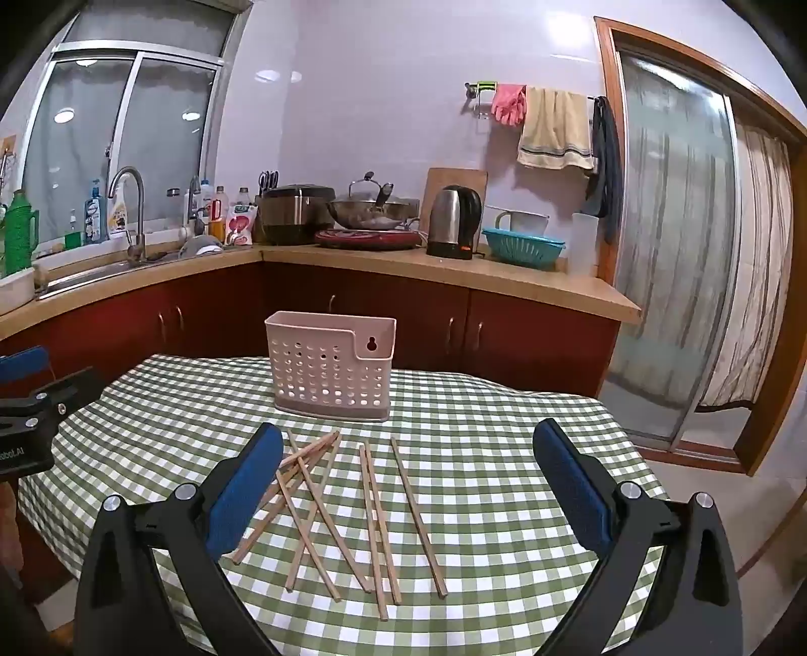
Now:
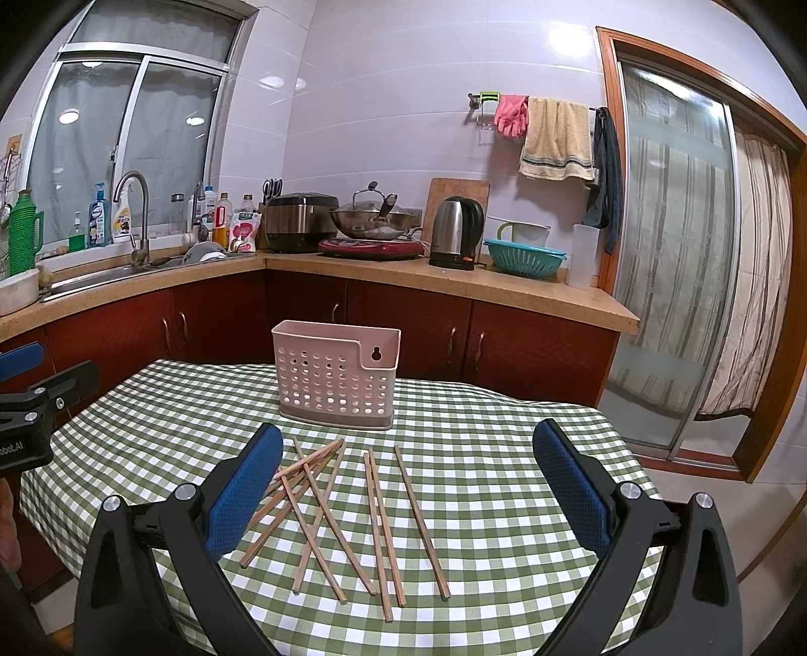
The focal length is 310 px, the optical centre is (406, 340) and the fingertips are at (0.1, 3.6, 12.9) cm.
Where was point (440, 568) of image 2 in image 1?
[437, 565]
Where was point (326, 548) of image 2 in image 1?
[320, 544]
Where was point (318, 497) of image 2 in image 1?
[312, 491]
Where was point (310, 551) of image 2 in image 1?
[304, 547]
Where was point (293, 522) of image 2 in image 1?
[286, 517]
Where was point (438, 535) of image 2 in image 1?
[435, 530]
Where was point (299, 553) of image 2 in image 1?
[293, 549]
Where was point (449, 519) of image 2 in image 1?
[447, 513]
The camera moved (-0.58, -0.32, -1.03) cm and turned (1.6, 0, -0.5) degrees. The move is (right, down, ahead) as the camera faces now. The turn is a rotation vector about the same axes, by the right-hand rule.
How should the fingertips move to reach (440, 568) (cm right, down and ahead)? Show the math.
Match in image 1: (437, 565)
Lens distortion: too large to triangulate
Depth by eye ≈ 23.7 cm
Right of the camera ≈ 3.3 cm
Down from the camera ≈ 21.9 cm
From the fingertips = (right, down, depth) - fingertips = (3.3, 21.9, 23.7) - (0.1, 3.6, 12.9) = (3.2, 18.3, 10.8) cm
If I closed now, would that point be between the fingertips? no
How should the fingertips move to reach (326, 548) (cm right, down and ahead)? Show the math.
Match in image 1: (320, 544)
Lens distortion: too large to triangulate
Depth by eye ≈ 25.4 cm
Right of the camera ≈ -8.1 cm
Down from the camera ≈ 21.1 cm
From the fingertips = (right, down, depth) - fingertips = (-8.1, 21.1, 25.4) - (0.1, 3.6, 12.9) = (-8.2, 17.5, 12.5) cm
If I closed now, would that point be between the fingertips? no
